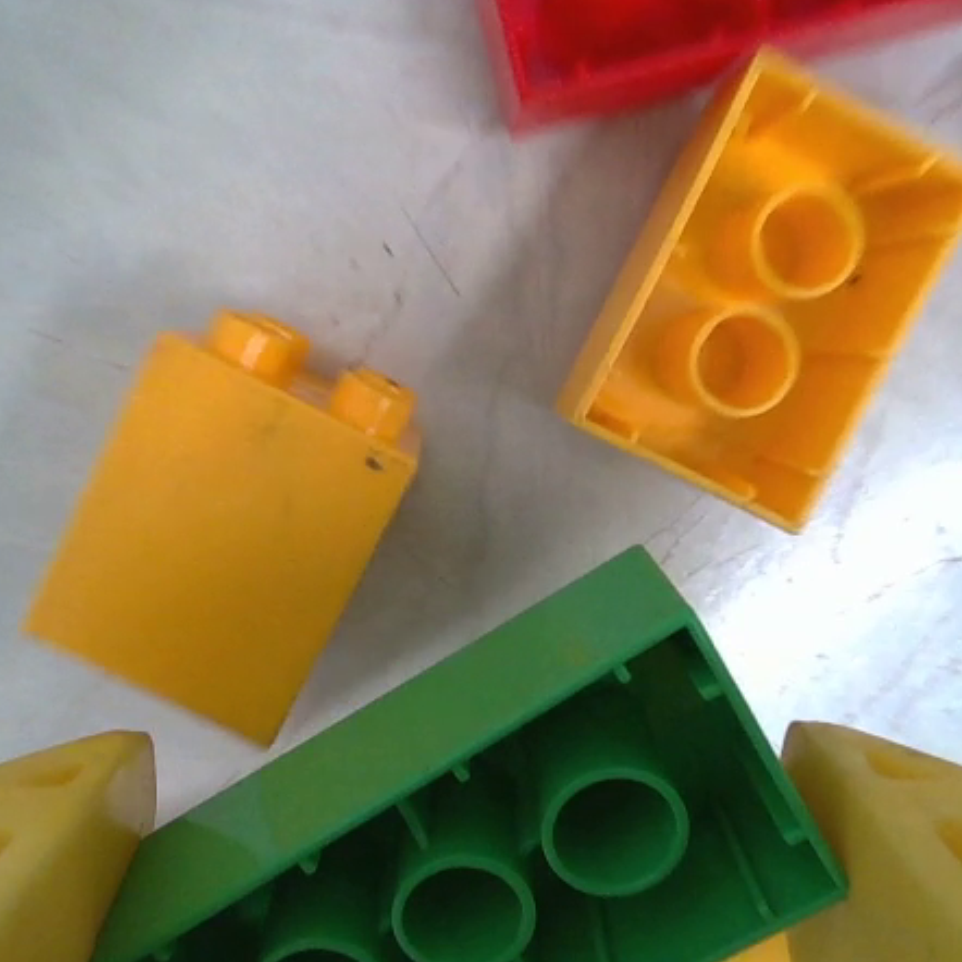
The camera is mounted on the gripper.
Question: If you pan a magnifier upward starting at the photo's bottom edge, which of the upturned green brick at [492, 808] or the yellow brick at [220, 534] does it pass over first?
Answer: the upturned green brick

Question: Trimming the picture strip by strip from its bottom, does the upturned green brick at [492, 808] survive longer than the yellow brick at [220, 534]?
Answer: no

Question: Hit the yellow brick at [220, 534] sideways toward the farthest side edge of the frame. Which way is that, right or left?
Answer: right

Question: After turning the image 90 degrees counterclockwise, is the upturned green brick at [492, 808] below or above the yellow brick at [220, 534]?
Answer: above

